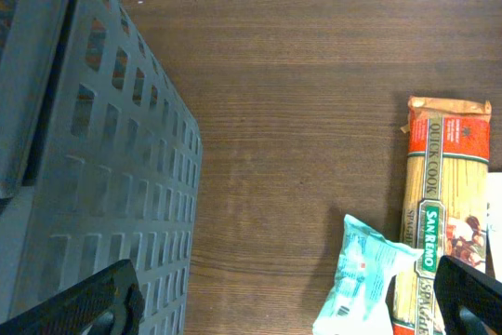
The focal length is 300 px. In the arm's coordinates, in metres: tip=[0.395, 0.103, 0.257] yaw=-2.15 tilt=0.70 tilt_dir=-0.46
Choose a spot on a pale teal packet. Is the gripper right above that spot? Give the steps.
Pale teal packet: at (375, 259)
Where the gripper would land: (310, 249)
Offset right in the image ≈ 0.067 m
Offset up in the image ≈ -0.008 m
Image right, in the arm's axes = (cos(yaw), sin(yaw)) = (cos(-2.15), sin(-2.15)) = (-0.547, -0.837)
Image up, in the arm's axes = (-sin(yaw), cos(yaw)) = (0.837, -0.547)
Move = offset right * image right + offset up * image up = 0.067 * (-0.547, -0.837) + (-0.008) * (0.837, -0.547) = (-0.043, -0.052) m
Target = tip + move = (0.395, 0.103) + (-0.043, -0.052) = (0.352, 0.051) m
Length of the move = sqrt((-0.043)^2 + (-0.052)^2) = 0.067 m
Lined up (within 0.02 m)? 0.067 >= 0.02, so no
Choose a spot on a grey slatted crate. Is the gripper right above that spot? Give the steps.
Grey slatted crate: at (114, 206)
Where the gripper would land: (310, 249)
Offset right in the image ≈ -0.112 m
Offset up in the image ≈ 0.030 m
Image right, in the arm's axes = (cos(yaw), sin(yaw)) = (cos(-2.15), sin(-2.15)) = (-0.547, -0.837)
Image up, in the arm's axes = (-sin(yaw), cos(yaw)) = (0.837, -0.547)
Move = offset right * image right + offset up * image up = -0.112 * (-0.547, -0.837) + 0.030 * (0.837, -0.547) = (0.086, 0.077) m
Target = tip + move = (0.395, 0.103) + (0.086, 0.077) = (0.481, 0.180) m
Length of the move = sqrt(0.086^2 + 0.077^2) = 0.115 m
Lined up (within 0.02 m)? 0.115 >= 0.02, so no
